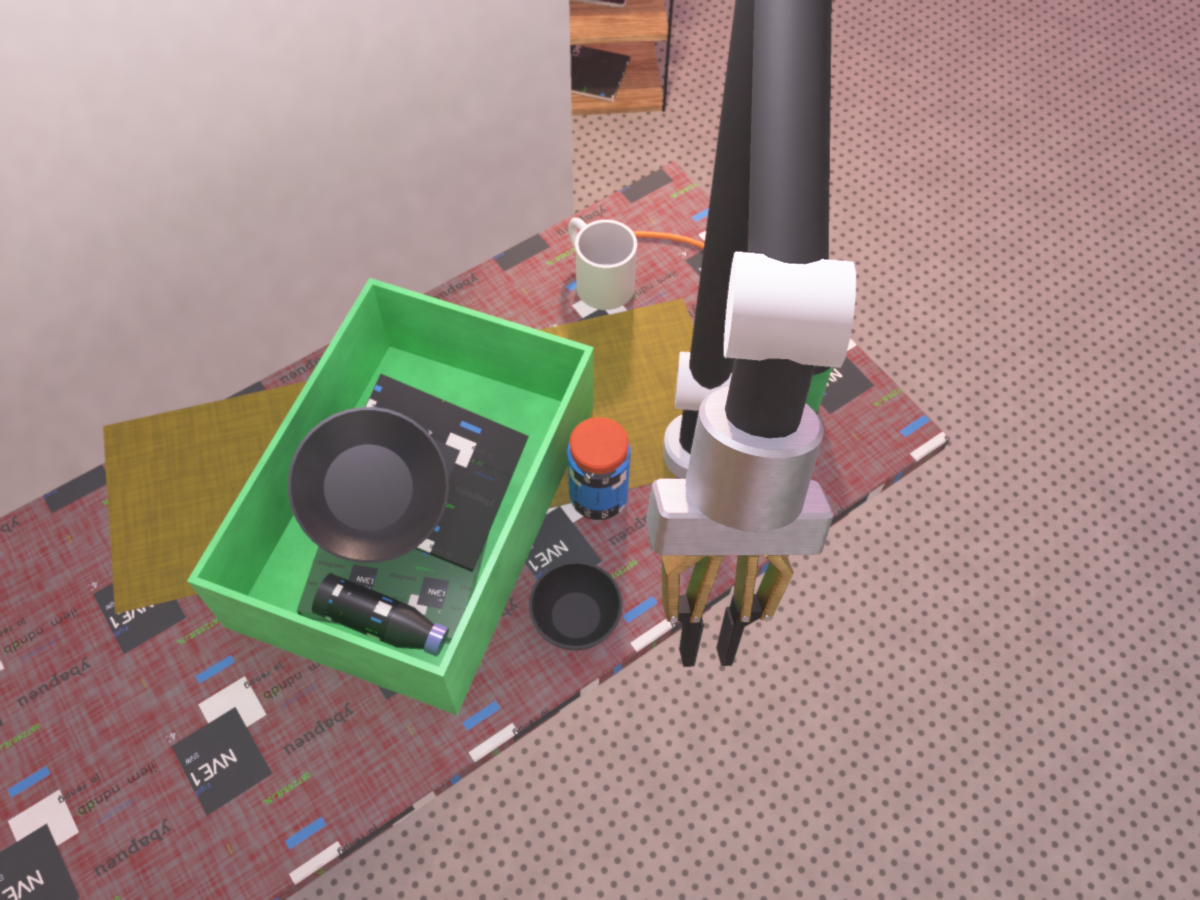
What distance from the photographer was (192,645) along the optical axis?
44.35 inches

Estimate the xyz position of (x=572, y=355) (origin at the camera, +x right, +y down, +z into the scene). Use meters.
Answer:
(-0.029, -0.100, 1.180)

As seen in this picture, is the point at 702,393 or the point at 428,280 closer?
the point at 702,393

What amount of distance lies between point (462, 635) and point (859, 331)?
1.577m

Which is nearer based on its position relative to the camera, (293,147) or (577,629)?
(577,629)

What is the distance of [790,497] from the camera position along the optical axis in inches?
25.15

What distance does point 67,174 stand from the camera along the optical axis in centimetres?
124.1

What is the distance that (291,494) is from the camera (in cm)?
106.9

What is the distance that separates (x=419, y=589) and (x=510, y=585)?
0.304ft

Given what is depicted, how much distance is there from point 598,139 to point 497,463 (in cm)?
168.2

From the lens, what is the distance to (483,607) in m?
1.055

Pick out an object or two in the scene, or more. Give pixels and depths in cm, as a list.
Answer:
- bowl [575,605]: 114.6 cm
- plate [368,485]: 110.9 cm

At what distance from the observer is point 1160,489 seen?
86.02 inches

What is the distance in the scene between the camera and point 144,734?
42.57 inches

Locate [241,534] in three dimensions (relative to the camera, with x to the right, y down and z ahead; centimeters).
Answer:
(-35.2, 8.3, 109.3)

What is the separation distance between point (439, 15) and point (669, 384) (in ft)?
1.820

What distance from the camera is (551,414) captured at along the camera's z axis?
126.1cm

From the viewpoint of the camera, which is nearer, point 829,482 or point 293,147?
point 829,482
